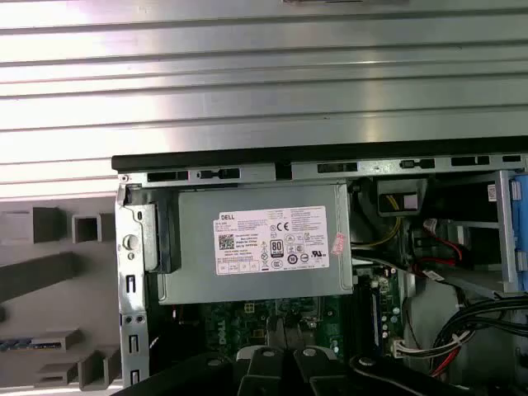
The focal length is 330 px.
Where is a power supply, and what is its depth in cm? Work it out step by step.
Position in the image: (264, 242)
Opposite edges: (180, 246), (348, 236)
Span in pixels = √((348 − 180)² + (246 − 236)²) = 168 px
Real span ≈ 11.5 cm
Depth = focal length × real span ÷ span in pixels = 330 × 11.5 ÷ 168 = 22.6 cm
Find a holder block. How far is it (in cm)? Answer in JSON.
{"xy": [49, 273], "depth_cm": 33.2}
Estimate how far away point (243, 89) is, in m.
0.389
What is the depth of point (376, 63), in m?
0.392
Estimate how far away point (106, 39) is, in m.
0.387
